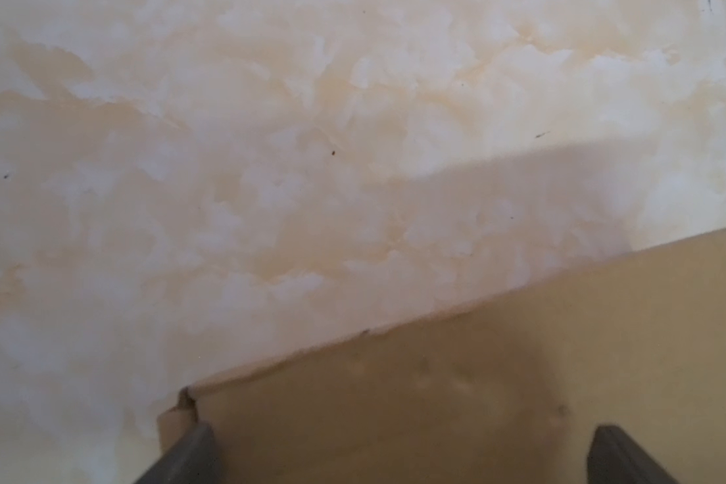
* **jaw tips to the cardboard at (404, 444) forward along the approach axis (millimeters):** 7
